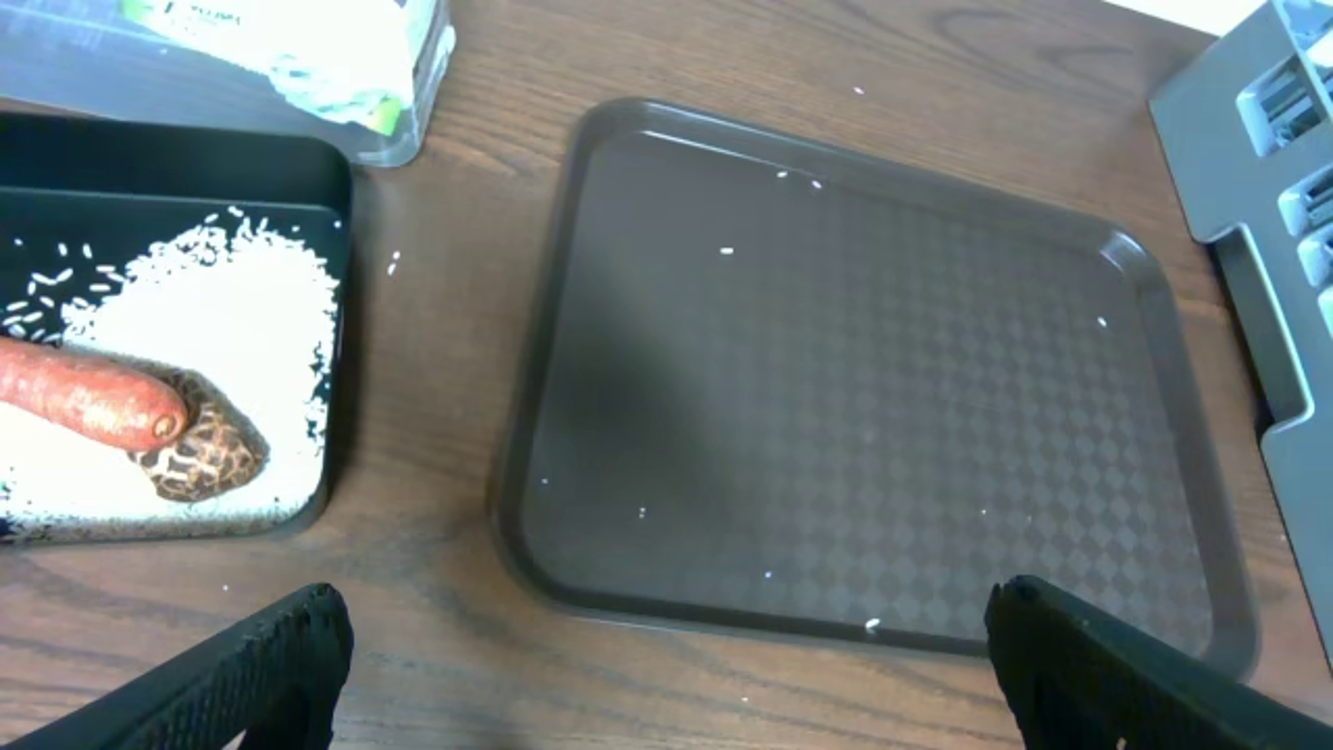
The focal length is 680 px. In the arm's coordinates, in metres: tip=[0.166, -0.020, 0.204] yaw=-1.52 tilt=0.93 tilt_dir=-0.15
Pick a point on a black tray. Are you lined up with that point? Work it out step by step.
Black tray: at (859, 417)
Spot straight below the gripper: (538, 669)
Offset right in the picture ≈ 0.162 m
Offset up in the picture ≈ 0.128 m
Picture right, in the arm's axes = (cos(yaw), sin(yaw)) = (cos(-1.52), sin(-1.52)) = (0.051, -0.999)
Picture up, in the arm's axes = (-sin(yaw), cos(yaw)) = (0.999, 0.051)
Move = offset right × picture right + offset up × picture up = 0.162 × (0.051, -0.999) + 0.128 × (0.999, 0.051) = (0.136, -0.155) m
Goal = tip + move = (0.166, -0.020) + (0.136, -0.155) = (0.302, -0.175) m
Distance to move = √(0.136² + (-0.155)²) = 0.206 m
Lined up (within 0.02 m)? 0.206 ≥ 0.02, so no
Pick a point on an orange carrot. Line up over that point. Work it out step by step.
Orange carrot: at (76, 388)
Spot straight below the gripper: (538, 669)
Offset right in the picture ≈ -0.176 m
Offset up in the picture ≈ 0.087 m
Picture right, in the arm's axes = (cos(yaw), sin(yaw)) = (cos(-1.52), sin(-1.52)) = (0.051, -0.999)
Picture up, in the arm's axes = (-sin(yaw), cos(yaw)) = (0.999, 0.051)
Move = offset right × picture right + offset up × picture up = -0.176 × (0.051, -0.999) + 0.087 × (0.999, 0.051) = (0.078, 0.180) m
Goal = tip + move = (0.166, -0.020) + (0.078, 0.180) = (0.244, 0.160) m
Distance to move = √(0.078² + 0.180²) = 0.196 m
Lined up to begin with (within 0.02 m)? 0.196 ≥ 0.02, so no
